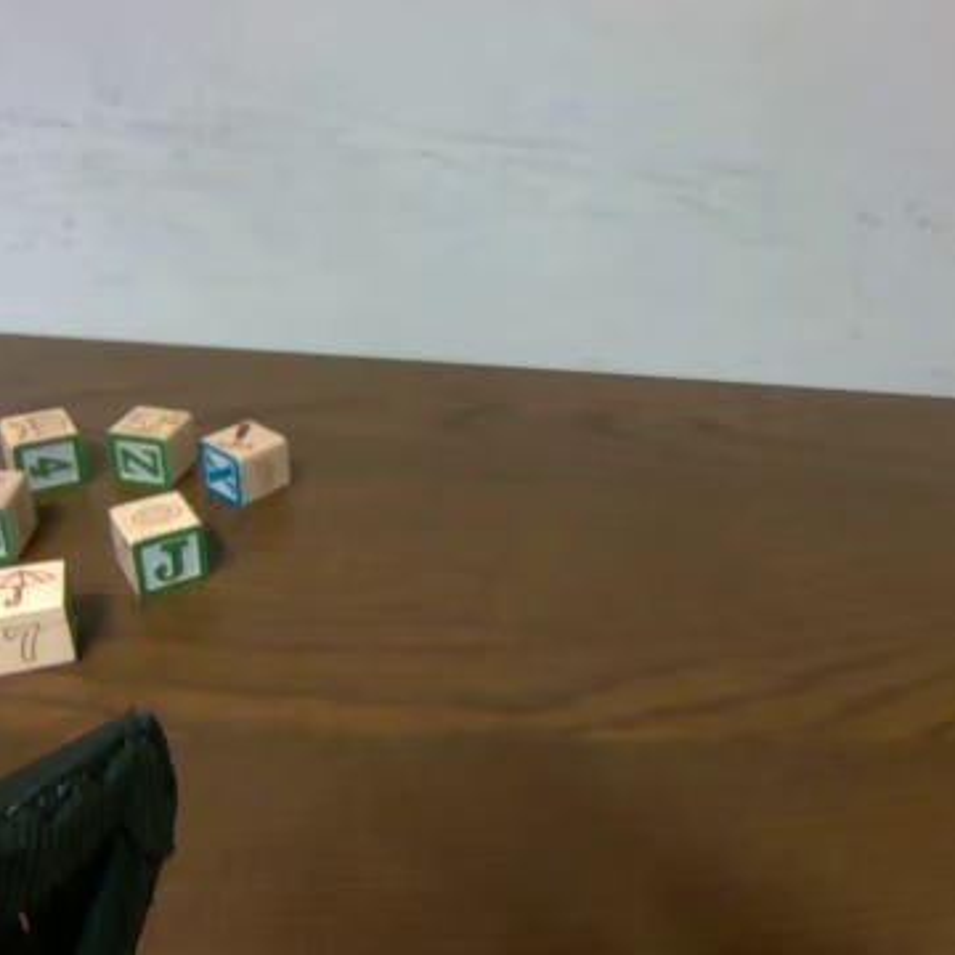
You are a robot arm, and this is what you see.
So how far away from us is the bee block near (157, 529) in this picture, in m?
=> about 0.355 meters
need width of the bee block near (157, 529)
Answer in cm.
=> about 3.5 centimeters
